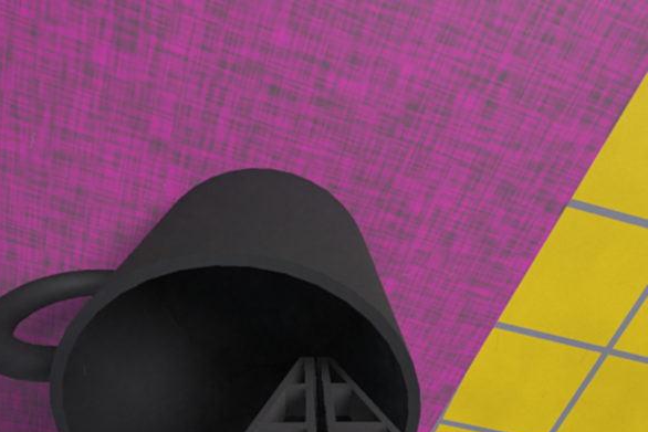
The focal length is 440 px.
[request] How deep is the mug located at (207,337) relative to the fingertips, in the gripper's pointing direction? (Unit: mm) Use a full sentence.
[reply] The forward distance from the fingertips along the gripper's pointing direction to the mug located at (207,337) is 55mm.
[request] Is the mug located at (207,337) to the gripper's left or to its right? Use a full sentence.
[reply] From the hand's current position, the mug located at (207,337) is to the left.
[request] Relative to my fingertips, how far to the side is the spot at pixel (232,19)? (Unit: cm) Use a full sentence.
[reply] The lateral move that lines the hand up with the spot at pixel (232,19) is 2.7cm to the left.
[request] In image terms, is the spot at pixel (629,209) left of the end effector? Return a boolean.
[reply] False
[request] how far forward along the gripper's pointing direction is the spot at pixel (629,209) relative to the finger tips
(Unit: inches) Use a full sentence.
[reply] In the pointing direction, the distance still to close between the jaws and the spot at pixel (629,209) is 2.4in.
